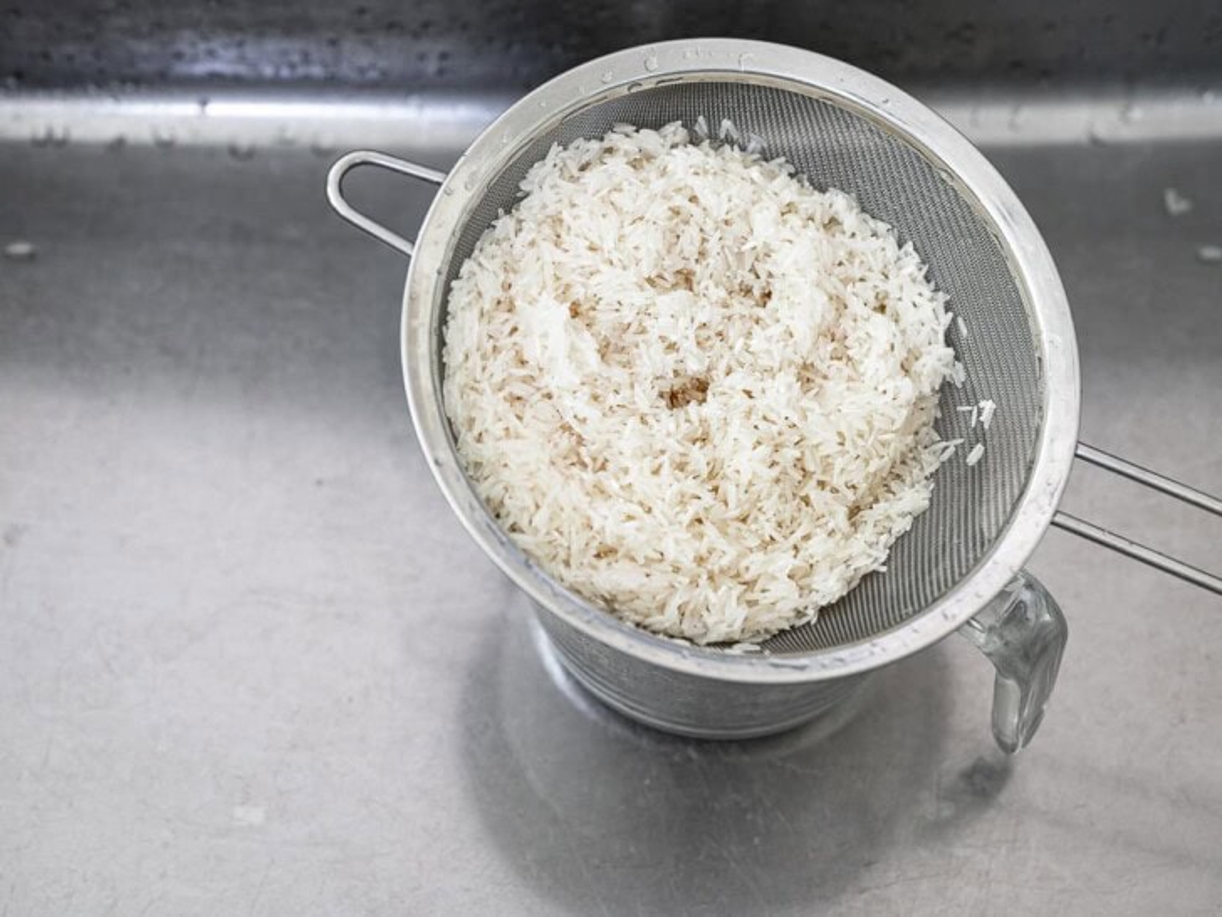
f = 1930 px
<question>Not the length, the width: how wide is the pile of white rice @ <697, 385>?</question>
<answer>6.3 inches.</answer>
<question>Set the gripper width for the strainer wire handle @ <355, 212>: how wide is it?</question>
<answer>1.5 inches.</answer>
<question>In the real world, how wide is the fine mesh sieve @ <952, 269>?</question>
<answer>7.1 inches.</answer>
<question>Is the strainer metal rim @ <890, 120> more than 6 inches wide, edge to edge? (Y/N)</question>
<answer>Y.</answer>
